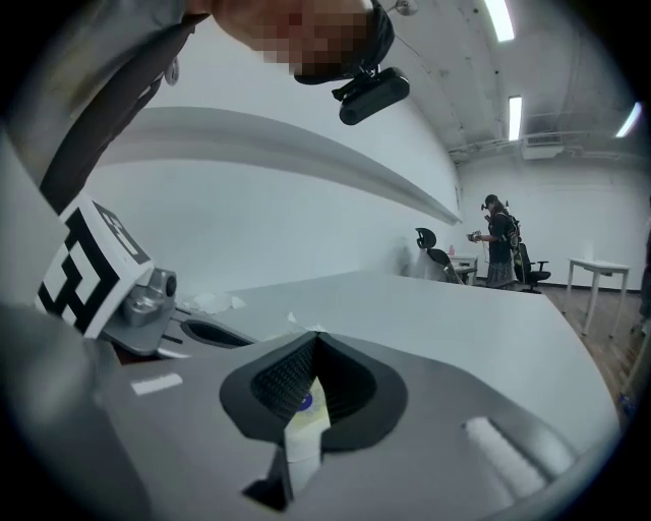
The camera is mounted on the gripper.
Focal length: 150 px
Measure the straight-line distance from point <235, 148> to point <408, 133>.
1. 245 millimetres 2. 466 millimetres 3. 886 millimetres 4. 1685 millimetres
4
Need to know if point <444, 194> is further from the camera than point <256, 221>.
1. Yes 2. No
1
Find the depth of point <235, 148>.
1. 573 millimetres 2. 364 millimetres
1
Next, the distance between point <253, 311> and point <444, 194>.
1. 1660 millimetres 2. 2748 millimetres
2
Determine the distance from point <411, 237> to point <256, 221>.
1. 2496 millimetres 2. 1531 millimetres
2
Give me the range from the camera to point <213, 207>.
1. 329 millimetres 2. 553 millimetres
2
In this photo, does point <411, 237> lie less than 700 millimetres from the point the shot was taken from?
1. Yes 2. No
2
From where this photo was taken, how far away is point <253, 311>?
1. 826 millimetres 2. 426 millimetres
2
